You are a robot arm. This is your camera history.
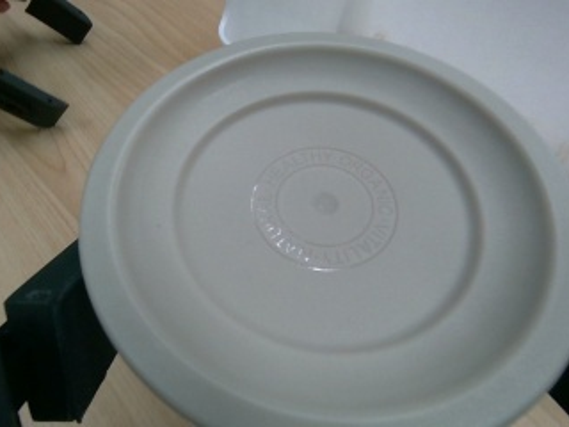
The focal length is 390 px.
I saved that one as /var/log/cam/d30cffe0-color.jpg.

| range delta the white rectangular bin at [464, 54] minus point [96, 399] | 10.0 cm |
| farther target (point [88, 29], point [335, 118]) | Point [88, 29] |
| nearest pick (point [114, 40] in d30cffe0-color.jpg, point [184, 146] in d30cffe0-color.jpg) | Point [184, 146] in d30cffe0-color.jpg |
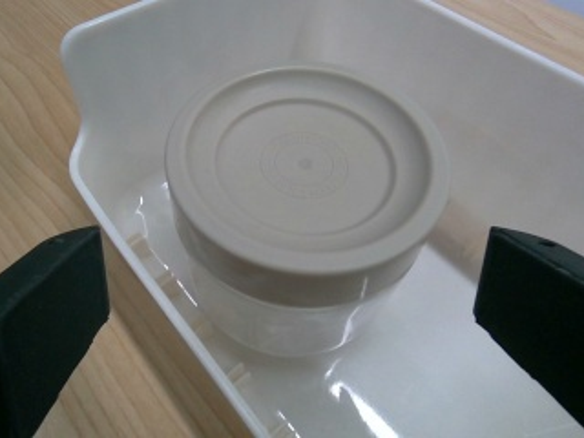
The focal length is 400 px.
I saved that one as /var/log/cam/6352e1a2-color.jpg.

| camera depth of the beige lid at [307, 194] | 11.0 cm |
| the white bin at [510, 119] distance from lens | 15.6 cm |
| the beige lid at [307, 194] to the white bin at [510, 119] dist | 9.5 cm |
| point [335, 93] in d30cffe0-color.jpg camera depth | 8.8 cm |
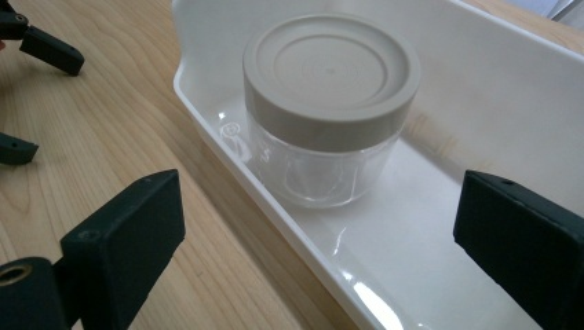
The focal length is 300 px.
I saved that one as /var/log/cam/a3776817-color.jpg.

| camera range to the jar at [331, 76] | 13.6 cm |
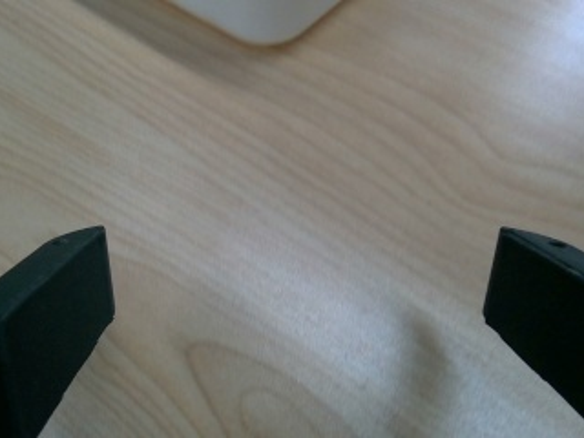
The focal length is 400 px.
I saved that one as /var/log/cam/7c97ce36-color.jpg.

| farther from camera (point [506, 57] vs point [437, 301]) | Point [506, 57] |
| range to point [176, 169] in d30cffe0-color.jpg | 7.9 cm |
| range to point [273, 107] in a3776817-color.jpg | 11.7 cm |
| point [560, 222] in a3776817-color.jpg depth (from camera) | 6.4 cm |
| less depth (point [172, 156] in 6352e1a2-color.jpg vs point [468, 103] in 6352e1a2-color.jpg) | Point [172, 156] in 6352e1a2-color.jpg |
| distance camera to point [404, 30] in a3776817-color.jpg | 19.3 cm |
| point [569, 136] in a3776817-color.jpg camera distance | 14.8 cm |
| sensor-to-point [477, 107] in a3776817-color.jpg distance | 17.8 cm |
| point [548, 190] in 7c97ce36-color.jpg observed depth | 14.3 cm |
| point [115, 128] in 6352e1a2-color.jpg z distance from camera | 16.9 cm |
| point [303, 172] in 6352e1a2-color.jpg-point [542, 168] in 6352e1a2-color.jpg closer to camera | Point [303, 172] in 6352e1a2-color.jpg |
